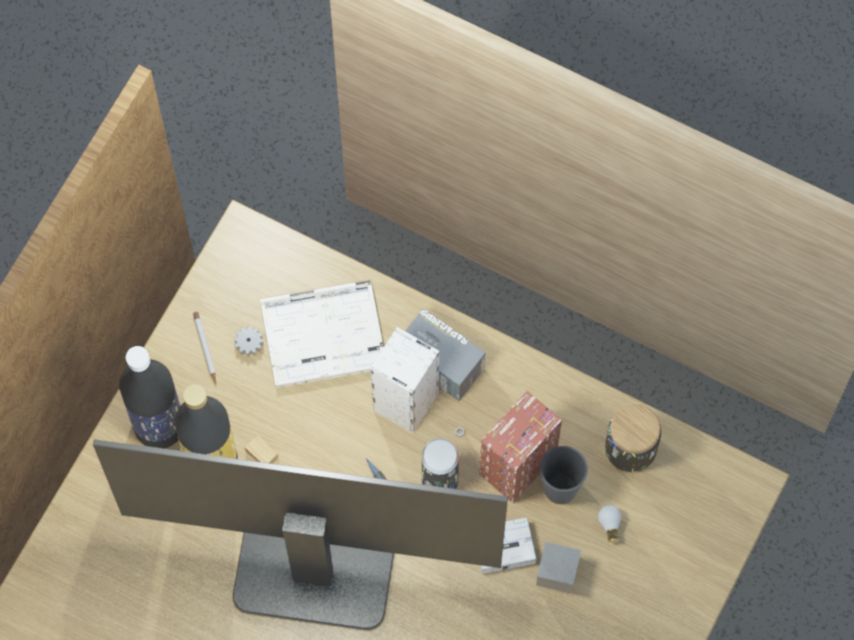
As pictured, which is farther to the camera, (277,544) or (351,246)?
(351,246)

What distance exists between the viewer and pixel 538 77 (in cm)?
388.5

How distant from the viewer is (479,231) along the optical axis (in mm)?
4563

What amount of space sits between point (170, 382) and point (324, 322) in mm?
322

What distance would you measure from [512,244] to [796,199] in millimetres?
824

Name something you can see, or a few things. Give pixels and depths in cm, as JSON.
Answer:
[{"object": "can", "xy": [440, 464], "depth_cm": 369.3}, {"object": "box", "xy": [519, 446], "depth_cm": 366.5}]

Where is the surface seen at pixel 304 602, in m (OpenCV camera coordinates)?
(-0.175, 0.404, 3.753)

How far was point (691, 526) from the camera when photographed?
3.80 meters

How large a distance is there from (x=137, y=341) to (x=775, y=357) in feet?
3.49

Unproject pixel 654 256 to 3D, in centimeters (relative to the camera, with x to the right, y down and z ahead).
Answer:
(37.0, -10.4, 427.1)

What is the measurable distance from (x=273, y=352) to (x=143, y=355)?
354 millimetres

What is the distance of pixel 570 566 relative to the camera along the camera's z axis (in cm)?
372.6

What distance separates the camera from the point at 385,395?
3756mm

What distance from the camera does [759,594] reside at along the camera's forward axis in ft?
14.75

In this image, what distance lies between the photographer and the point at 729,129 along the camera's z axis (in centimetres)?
479.7

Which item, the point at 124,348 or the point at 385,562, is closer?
the point at 385,562

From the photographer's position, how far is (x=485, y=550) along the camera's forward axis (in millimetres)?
3557

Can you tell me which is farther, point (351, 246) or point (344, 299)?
point (351, 246)
